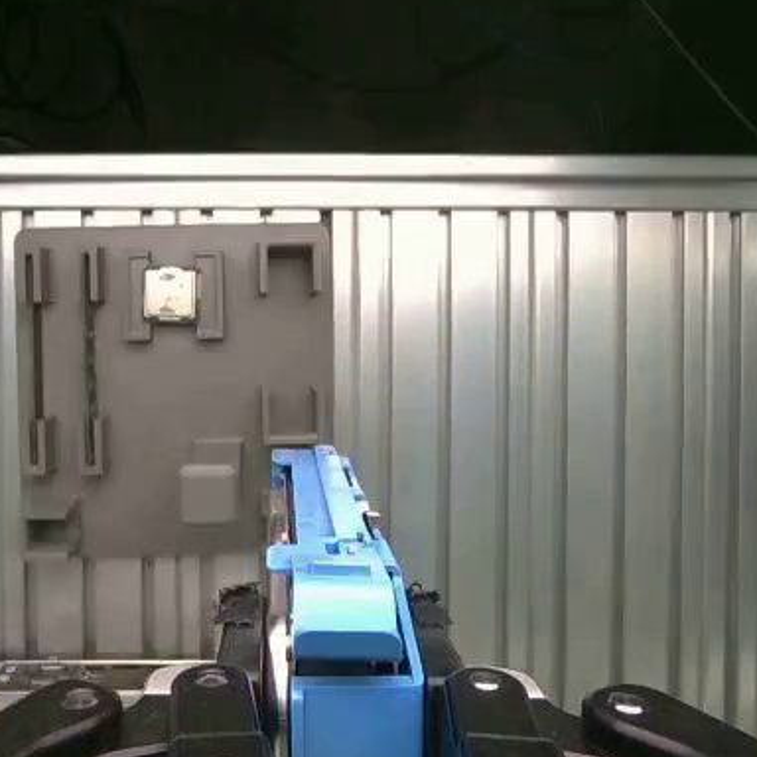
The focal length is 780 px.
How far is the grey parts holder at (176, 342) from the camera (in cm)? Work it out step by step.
True size ≈ 21.4 cm
Opposite edges: (173, 228), (179, 553)
Apparent size = √((179 - 173)² + (553 - 228)²) = 325 px
Depth = focal length × true size / apparent size = 780 × 21.4 / 325 = 51.4 cm
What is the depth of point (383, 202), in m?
0.520
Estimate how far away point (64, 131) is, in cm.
134.4
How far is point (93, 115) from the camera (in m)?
1.344
